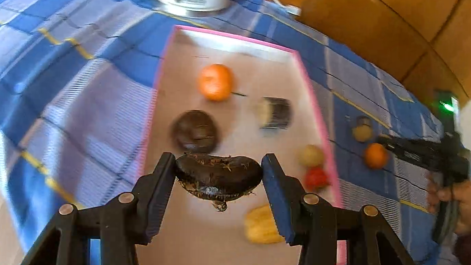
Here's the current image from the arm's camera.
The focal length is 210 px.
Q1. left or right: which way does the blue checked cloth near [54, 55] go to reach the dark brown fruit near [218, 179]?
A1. right

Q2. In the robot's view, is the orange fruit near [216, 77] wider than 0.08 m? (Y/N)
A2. N

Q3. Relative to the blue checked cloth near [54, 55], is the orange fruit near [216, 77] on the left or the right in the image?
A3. right

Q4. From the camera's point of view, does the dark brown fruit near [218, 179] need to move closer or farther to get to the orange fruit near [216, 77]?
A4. farther

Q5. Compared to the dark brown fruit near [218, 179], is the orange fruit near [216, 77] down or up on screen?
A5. up

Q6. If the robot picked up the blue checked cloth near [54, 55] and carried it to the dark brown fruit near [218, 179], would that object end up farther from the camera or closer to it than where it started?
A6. closer

